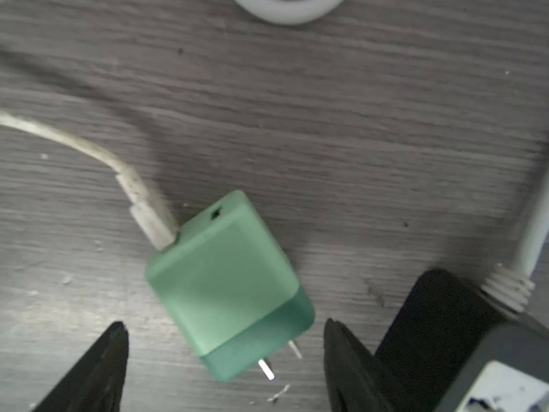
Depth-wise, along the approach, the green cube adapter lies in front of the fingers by 5 mm.
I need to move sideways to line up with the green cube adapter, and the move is 3 mm left.
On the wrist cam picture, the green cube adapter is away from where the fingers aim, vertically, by 17 mm up.
